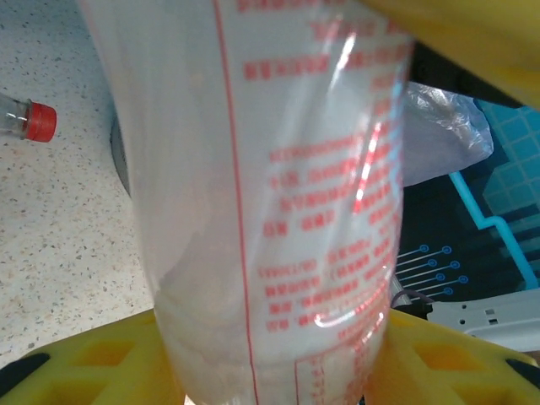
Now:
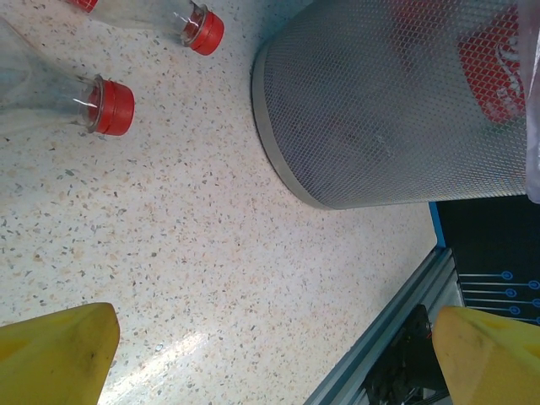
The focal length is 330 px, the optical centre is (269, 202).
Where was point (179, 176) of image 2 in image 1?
[47, 260]
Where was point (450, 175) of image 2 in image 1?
hidden
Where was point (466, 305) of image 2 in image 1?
[403, 285]
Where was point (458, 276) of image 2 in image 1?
hidden
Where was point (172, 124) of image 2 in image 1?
[29, 213]
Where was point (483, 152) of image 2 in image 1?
hidden
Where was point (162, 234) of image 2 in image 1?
[38, 323]
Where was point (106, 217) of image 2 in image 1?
out of view
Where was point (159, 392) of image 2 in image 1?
out of view
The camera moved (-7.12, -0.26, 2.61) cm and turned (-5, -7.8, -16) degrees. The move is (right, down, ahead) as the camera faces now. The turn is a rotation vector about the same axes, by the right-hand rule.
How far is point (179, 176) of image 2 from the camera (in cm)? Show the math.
In image 1: (47, 260)
Lens distortion: small
Without the rotation = (47, 260) rotated by (5, 7.8, 16) degrees = (105, 176)
Disparity in x = 105 − 179 = -74 px
Pixels from centre = 105 − 269 = -164 px
Depth = (focal length × move right − pixels from centre × move ahead) ÷ disparity = (330 × (-7.12) − (-164) × 2.61) ÷ (-74) = (-2349.6 − (-428.04)) ÷ (-74) = -1921.56 ÷ (-74) = 26.0 cm
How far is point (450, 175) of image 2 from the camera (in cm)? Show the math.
In image 1: hidden, so can't triangulate
Depth by eye ≈ 24.5 cm
